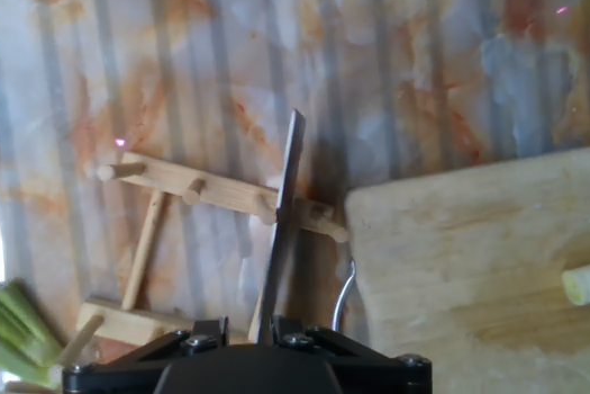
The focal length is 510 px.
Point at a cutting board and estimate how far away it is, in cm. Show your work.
Position in the image: (479, 248)
Edges: (357, 268), (571, 268)
Apparent size = 571 − 357 = 214 px
Actual size ≈ 15.9 cm
Depth = focal length × actual size ÷ apparent size = 510 × 15.9 ÷ 214 = 37.9 cm
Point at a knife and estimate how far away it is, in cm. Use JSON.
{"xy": [280, 224], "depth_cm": 29.8}
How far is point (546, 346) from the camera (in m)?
0.381
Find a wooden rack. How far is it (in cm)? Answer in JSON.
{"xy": [218, 191], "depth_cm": 36.1}
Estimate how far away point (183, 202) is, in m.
0.374
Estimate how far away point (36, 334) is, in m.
0.360
